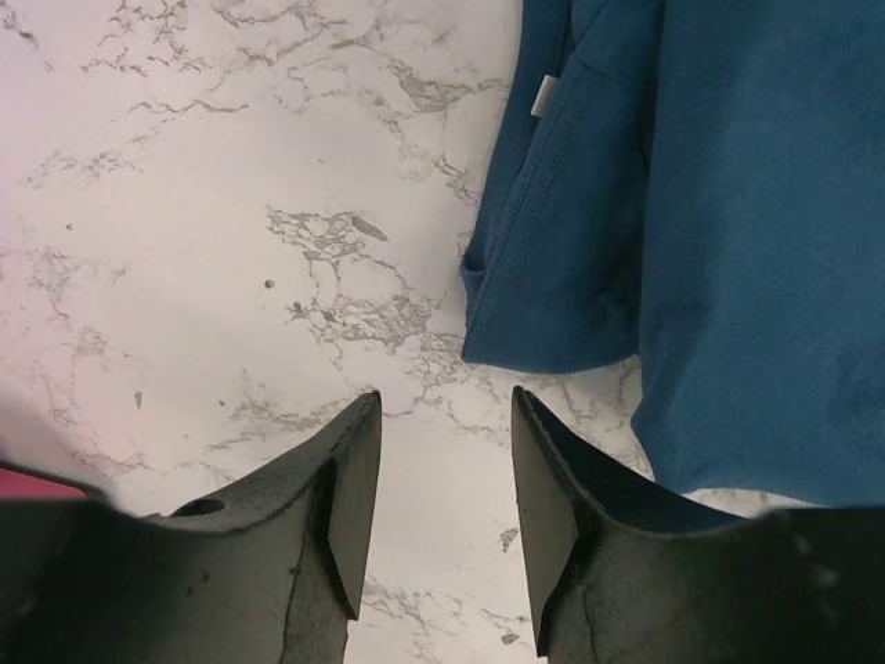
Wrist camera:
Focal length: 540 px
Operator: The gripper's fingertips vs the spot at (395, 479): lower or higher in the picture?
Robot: higher
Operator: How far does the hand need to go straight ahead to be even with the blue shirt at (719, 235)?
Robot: about 27 mm
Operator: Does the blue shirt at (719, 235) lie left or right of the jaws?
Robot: right
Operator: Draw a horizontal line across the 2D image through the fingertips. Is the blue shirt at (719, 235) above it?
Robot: yes
